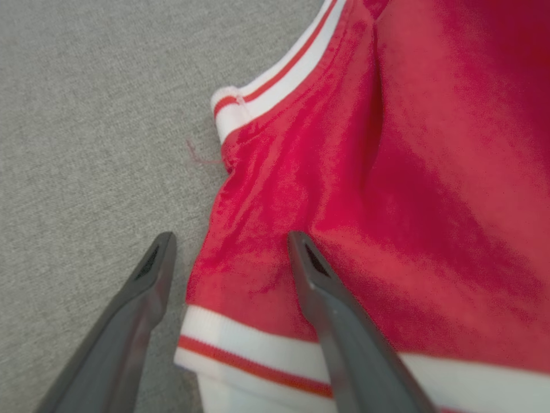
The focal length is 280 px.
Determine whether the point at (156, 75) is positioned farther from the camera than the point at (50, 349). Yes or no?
Yes
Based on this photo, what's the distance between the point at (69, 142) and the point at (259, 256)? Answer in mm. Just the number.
98
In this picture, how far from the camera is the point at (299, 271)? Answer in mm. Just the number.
87
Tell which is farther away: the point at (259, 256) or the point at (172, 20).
point at (172, 20)
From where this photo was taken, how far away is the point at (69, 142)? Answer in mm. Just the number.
114
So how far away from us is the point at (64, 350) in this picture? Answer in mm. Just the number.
90
